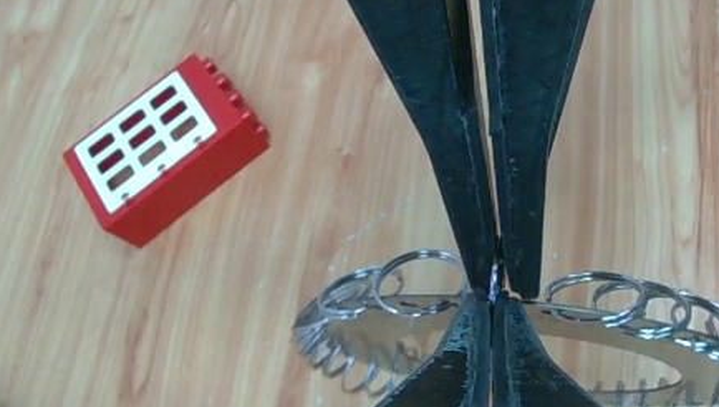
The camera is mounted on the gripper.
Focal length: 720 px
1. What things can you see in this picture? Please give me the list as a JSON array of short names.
["red toy brick with a white grid panel", "metal band with wire rings", "black gripper fingers", "wooden surface"]
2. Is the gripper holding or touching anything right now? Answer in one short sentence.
Yes, its fingertips are at a shiny metal band with wire rings along it, and seem to be gripping it.
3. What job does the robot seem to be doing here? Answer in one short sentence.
It seems to be picking up or moving a metal band with wire rings on a wooden surface.
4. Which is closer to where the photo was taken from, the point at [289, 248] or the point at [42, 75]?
The point at [289, 248].
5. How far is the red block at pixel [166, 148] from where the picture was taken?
~421 mm.
